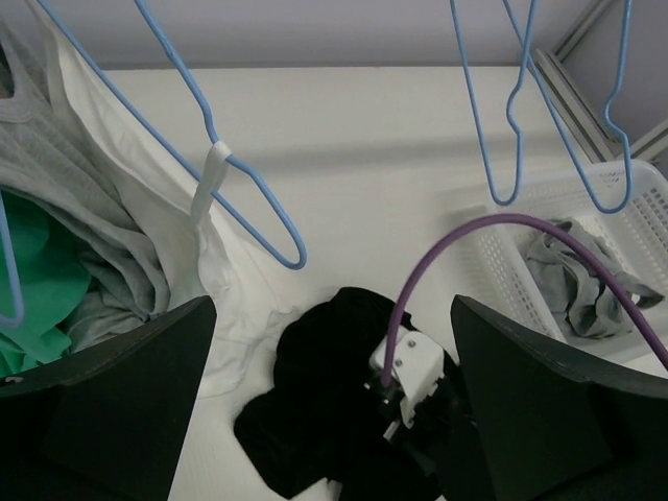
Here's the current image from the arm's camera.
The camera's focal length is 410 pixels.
Prompt: What's the camera depth reading for the spot at pixel 569,159 in inches?
Response: 30.4 inches

Prompt: What's the camera depth reading for the spot at pixel 372,116 in inches?
Response: 27.7 inches

Prompt: What's the camera depth reading for the spot at pixel 156,472 in inches?
Response: 4.1 inches

Prompt: What's the camera depth reading for the spot at pixel 127,141 in inches?
Response: 11.7 inches

Prompt: What's the camera depth reading for the spot at pixel 229,127 in inches?
Response: 24.5 inches

